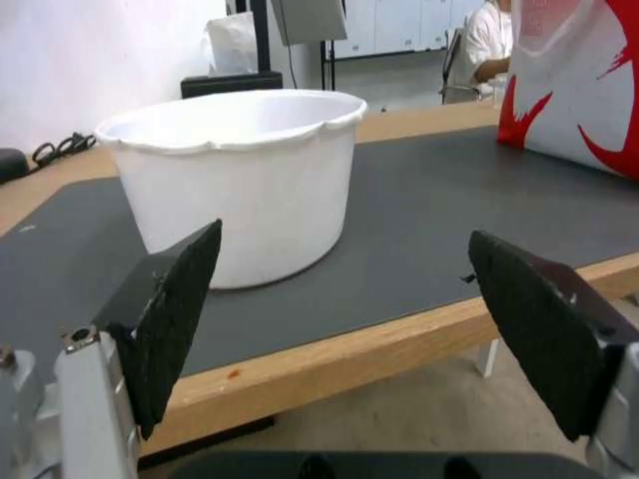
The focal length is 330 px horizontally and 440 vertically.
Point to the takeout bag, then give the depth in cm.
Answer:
[579,80], 39.7 cm

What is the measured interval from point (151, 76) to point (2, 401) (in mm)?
770

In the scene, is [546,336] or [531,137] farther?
[531,137]

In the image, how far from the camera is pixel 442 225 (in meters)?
0.328

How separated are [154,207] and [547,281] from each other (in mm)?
234

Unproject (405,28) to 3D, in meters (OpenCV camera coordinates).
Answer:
(0.773, -1.404, 2.866)

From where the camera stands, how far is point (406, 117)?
0.796 m

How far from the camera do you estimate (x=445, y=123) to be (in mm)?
718

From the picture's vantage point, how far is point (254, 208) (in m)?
0.232

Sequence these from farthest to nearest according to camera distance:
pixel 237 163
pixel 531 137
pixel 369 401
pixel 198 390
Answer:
pixel 369 401
pixel 531 137
pixel 237 163
pixel 198 390

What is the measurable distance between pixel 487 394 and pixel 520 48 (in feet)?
3.185

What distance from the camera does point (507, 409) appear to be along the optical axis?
109.3cm

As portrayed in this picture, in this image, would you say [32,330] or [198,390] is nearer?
[198,390]

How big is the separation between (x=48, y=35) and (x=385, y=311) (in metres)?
0.800

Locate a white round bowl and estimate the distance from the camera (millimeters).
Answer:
(243, 179), 219 millimeters

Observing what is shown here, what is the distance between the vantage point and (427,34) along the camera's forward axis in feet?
9.643

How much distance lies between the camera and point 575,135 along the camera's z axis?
42.2 cm

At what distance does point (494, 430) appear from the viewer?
1.036 metres

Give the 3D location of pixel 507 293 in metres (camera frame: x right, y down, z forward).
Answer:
(0.061, 0.013, 0.103)
